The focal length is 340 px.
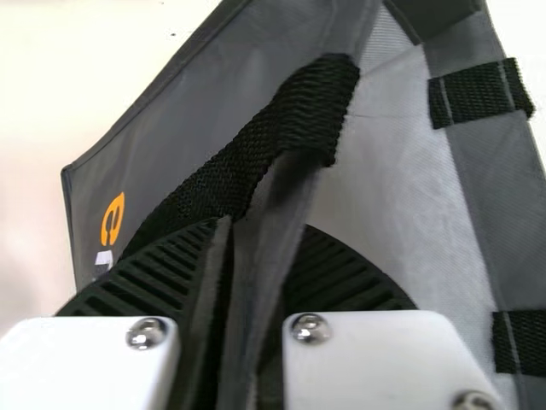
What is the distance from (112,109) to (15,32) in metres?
0.14

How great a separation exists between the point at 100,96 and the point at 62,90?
0.142ft

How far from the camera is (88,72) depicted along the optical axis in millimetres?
446

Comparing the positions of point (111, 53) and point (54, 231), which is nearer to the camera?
point (54, 231)

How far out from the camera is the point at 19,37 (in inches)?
16.39

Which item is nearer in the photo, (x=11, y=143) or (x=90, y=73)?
(x=11, y=143)

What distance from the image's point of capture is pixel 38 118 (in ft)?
1.33

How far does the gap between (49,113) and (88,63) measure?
0.290ft

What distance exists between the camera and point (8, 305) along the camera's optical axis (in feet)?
1.16

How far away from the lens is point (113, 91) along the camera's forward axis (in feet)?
1.49

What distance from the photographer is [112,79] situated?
45.7 centimetres

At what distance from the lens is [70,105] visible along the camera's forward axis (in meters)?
0.43

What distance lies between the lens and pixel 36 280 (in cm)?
37.0

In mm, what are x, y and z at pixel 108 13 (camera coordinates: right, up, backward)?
(-236, 274, -475)

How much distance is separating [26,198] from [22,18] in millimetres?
235

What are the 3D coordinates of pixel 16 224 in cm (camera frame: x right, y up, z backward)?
(-28.9, -2.2, -37.3)

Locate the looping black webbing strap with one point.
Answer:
[281, 128]

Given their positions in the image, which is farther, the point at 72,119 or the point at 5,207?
the point at 72,119
